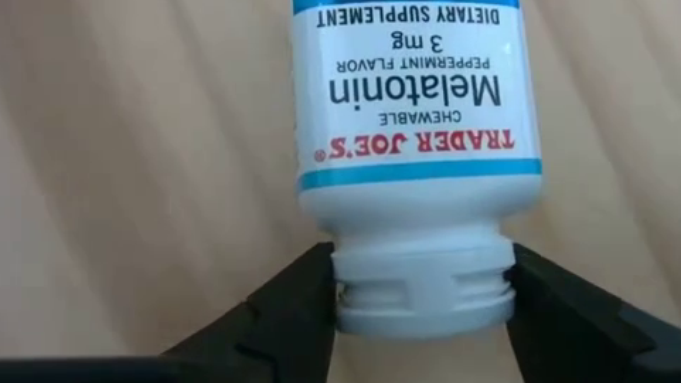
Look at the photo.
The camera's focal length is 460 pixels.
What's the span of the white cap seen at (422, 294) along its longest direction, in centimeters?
Approximately 3.3 cm.
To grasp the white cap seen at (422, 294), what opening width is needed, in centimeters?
Approximately 1.6 cm.
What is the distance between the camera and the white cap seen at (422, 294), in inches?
Approximately 3.2 in.
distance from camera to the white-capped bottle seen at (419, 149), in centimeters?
Approximately 8.1 cm.
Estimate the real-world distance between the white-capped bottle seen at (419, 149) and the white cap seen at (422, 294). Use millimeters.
Approximately 26 mm.
